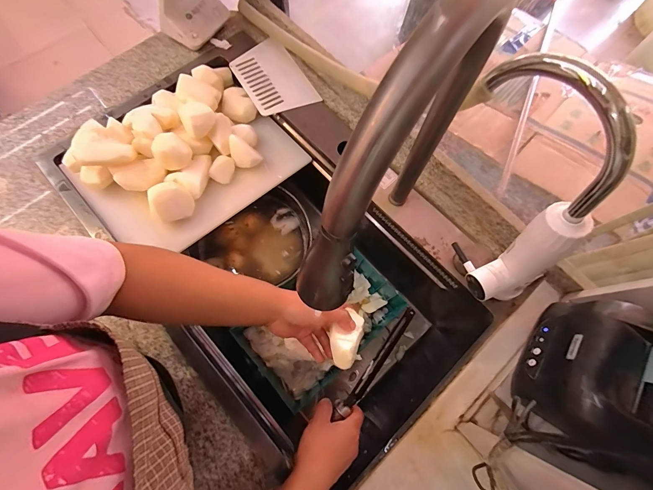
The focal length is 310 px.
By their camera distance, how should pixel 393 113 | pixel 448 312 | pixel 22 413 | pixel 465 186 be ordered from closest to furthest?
1. pixel 393 113
2. pixel 22 413
3. pixel 465 186
4. pixel 448 312

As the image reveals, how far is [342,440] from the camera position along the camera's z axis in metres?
0.390

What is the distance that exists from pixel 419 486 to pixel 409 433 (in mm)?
63

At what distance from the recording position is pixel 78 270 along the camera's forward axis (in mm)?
291

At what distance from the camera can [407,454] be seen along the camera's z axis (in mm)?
429

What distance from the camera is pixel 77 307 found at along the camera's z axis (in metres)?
0.287

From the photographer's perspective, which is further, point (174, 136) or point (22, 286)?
point (174, 136)

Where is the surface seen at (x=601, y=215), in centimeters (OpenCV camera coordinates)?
(66.2, -7.2, 75.1)

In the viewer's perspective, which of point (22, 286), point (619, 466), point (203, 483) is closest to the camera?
point (22, 286)

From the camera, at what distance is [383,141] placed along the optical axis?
16.6cm

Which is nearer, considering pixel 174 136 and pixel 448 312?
pixel 174 136

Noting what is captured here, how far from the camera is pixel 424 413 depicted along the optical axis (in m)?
0.450

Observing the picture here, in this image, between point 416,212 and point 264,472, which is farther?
point 416,212

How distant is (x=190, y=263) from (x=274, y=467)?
11.91 inches

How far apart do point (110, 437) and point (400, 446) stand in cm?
35.9

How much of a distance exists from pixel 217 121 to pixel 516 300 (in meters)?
0.611

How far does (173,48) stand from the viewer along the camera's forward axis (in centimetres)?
66.7

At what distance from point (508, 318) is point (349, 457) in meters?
0.320

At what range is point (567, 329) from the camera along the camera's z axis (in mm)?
393

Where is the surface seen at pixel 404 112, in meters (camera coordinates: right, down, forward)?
(0.040, -0.068, 0.159)

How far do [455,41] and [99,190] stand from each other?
23.93 inches

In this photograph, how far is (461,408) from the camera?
44.9 cm

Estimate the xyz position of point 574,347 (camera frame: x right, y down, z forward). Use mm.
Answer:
(288, 119, 362)
